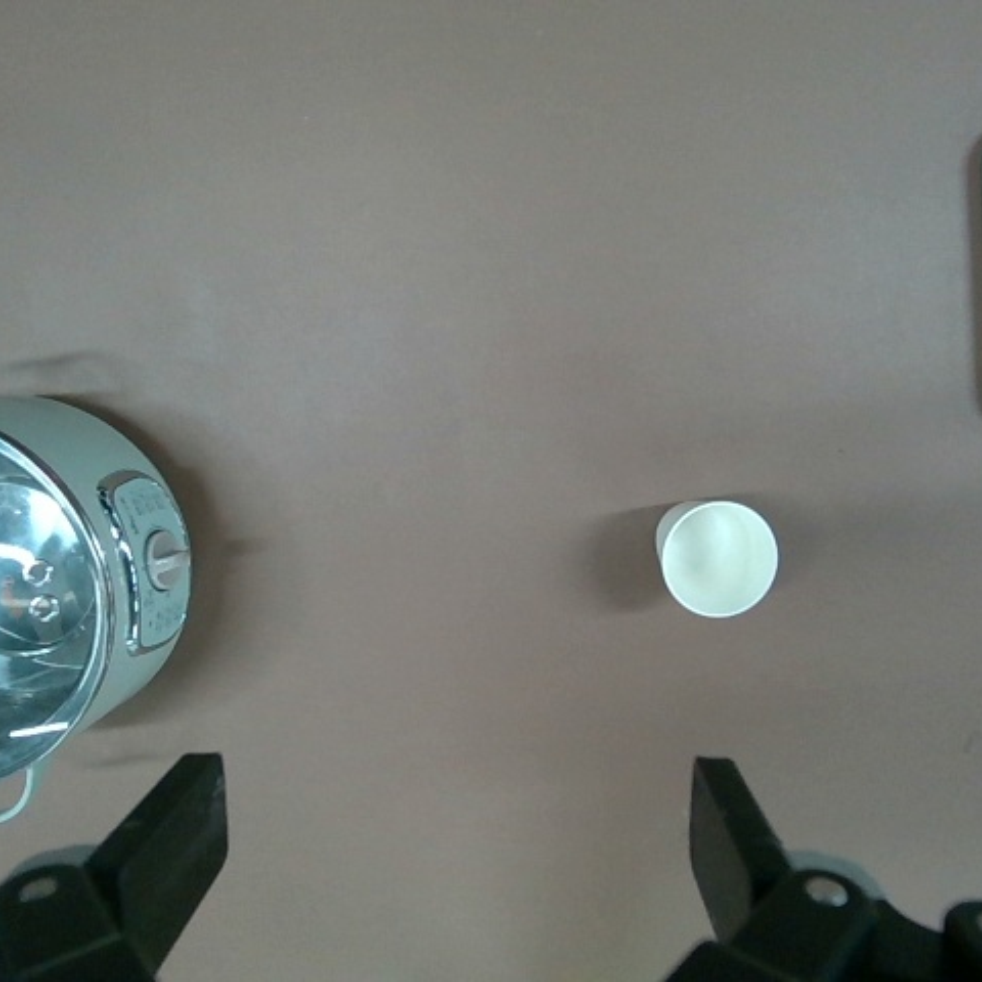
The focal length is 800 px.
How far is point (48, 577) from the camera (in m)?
0.501
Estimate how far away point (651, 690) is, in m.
0.620
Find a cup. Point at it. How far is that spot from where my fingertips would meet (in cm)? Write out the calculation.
Where the fingertips would meet: pixel (457, 799), depth: about 16.4 cm
Cup: pixel (717, 547), depth: about 57.3 cm
Ahead = object depth - fingertip depth = 57.3 - 16.4 = 40.9 cm
Right of the fingertips: about 16.2 cm
Down from the fingertips: about -2.8 cm
Total distance = sqrt(ahead^2 + right^2 + down^2) = sqrt(40.9^2 + 16.2^2 + (-2.8)^2) = 44.1 cm
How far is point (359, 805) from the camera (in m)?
0.636
